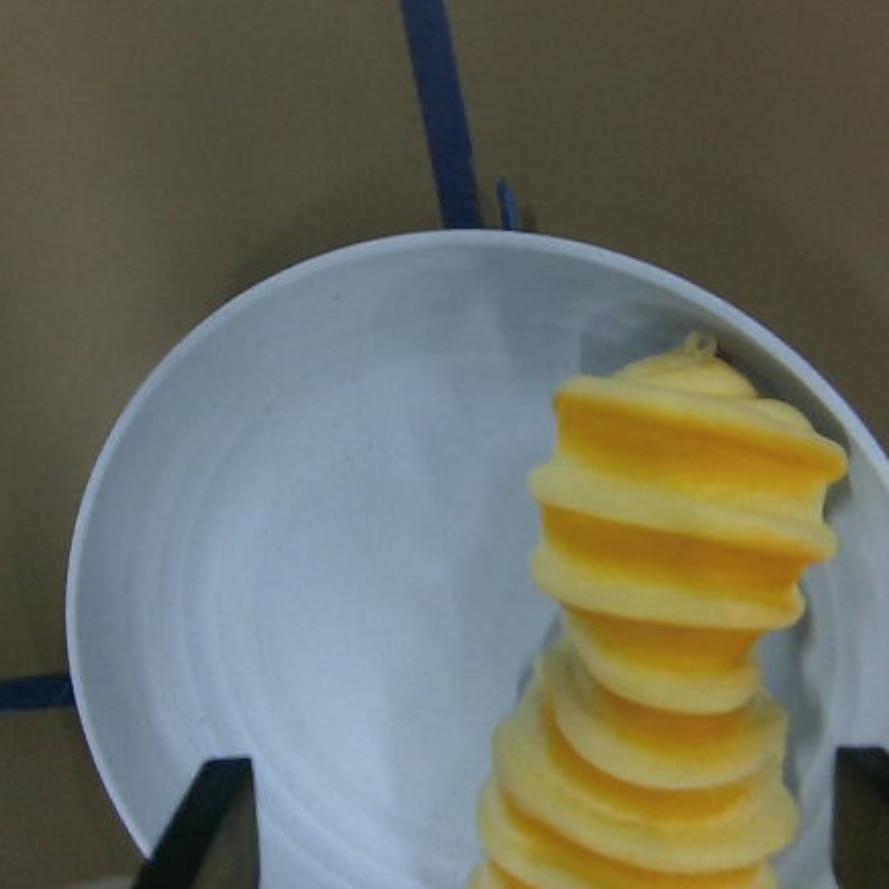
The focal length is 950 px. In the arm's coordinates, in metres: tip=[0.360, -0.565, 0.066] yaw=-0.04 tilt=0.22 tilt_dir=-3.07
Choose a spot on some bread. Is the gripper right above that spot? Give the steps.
Bread: at (669, 634)
Where the gripper would land: (560, 697)
Gap right in the picture ~ 0.021 m
Gap up in the picture ~ 0.016 m
Picture right, in the arm's axes = (cos(yaw), sin(yaw)) = (cos(-0.04), sin(-0.04)) = (0.999, -0.040)
Picture up, in the arm's axes = (-sin(yaw), cos(yaw)) = (0.040, 0.999)
Move = gap right * picture right + gap up * picture up = 0.021 * (0.999, -0.040) + 0.016 * (0.040, 0.999) = (0.022, 0.015) m
Goal = tip + move = (0.360, -0.565) + (0.022, 0.015) = (0.382, -0.550) m
Distance to move = sqrt(0.022**2 + 0.015**2) = 0.027 m
Lined up (within 0.02 m)? 0.027 >= 0.02, so no
